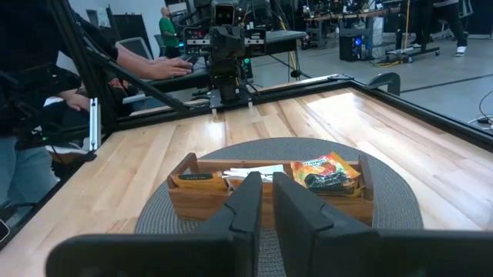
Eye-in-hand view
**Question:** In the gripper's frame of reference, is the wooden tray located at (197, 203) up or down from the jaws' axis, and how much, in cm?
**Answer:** The TCP, moving up or down in the gripper's own frame to center on the wooden tray located at (197, 203), needs to go 13.1 cm down.

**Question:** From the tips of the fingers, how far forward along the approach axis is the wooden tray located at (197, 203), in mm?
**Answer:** That'd be 172 mm.

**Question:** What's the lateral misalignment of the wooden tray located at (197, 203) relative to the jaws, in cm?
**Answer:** Roughly 7.1 cm to the left for the wooden tray located at (197, 203).

